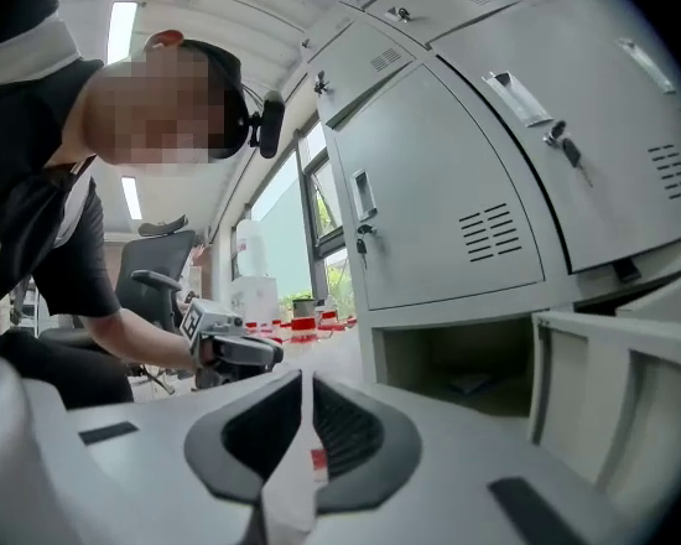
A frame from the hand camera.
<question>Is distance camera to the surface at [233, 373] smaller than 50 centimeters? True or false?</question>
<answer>True.</answer>
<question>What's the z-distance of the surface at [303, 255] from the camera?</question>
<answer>Around 185 centimeters.</answer>
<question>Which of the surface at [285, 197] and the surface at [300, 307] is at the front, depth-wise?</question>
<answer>The surface at [300, 307].</answer>
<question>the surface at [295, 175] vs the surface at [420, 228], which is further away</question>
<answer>The surface at [295, 175].</answer>
